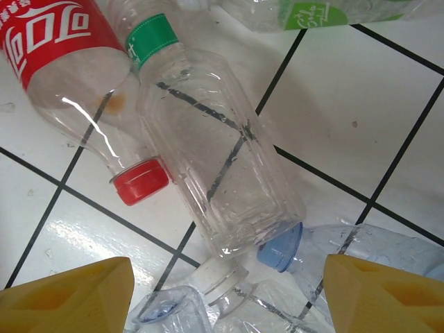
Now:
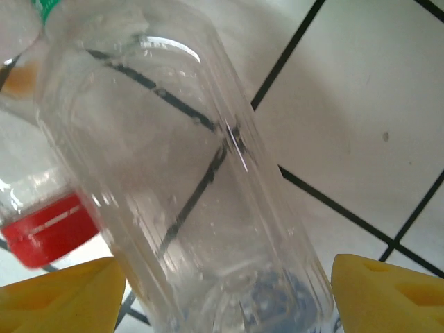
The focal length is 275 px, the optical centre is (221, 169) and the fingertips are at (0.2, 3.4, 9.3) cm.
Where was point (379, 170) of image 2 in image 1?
[353, 148]
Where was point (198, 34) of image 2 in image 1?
[219, 67]
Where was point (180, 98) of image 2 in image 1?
[211, 107]
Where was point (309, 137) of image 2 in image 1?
[298, 127]
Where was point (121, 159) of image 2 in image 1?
[179, 145]
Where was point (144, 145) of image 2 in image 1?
[190, 138]
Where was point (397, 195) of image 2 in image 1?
[368, 165]
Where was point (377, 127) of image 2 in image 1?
[348, 118]
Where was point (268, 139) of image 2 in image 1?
[270, 129]
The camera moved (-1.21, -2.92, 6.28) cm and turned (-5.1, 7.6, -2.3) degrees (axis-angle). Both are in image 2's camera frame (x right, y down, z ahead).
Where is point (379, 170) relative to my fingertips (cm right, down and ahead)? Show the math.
Same point in image 1: (353, 148)
Lens distortion: small
Without the rotation = (353, 148) rotated by (5.1, -7.6, 2.3) degrees = (313, 129)
Parallax in x = 313 - 379 = -66 px
Pixels from centre = 313 - 221 = 92 px
Depth = (focal length × move right - pixels from centre × move ahead) / parallax = (275 × (-1.21) - 92 × 6.28) / (-66) = (-332.75 - 577.76) / (-66) = -910.51 / (-66) = 13.8 cm
Right of the camera = (x - centre x) × depth / focal length = (379 - 221) × 13.8 / 275 = 7.9 cm
Down from the camera = (y - centre y) × depth / focal length = (170 - 169) × 13.8 / 275 = 0.1 cm
Offset = (right, down, depth) - fingertips = (7.9, 0.1, 13.8) - (0.2, 3.4, 9.3) = (7.7, -3.3, 4.5) cm
If I closed now, would that point be between the fingertips? no
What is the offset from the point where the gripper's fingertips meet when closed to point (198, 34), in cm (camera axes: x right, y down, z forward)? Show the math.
Same point in image 1: (219, 67)
Lens distortion: small, but the parallax is too slight for a reliable depth
Depth ≈ 12.1 cm
Right of the camera = (x - centre x) × depth / focal length = (198 - 221) × 12.1 / 275 = -1.0 cm
Down from the camera = (y - centre y) × depth / focal length = (34 - 169) × 12.1 / 275 = -5.9 cm
Offset = (right, down, depth) - fingertips = (-1.0, -5.9, 12.1) - (0.2, 3.4, 9.3) = (-1.2, -9.3, 2.8) cm
If I closed now, would that point be between the fingertips? no
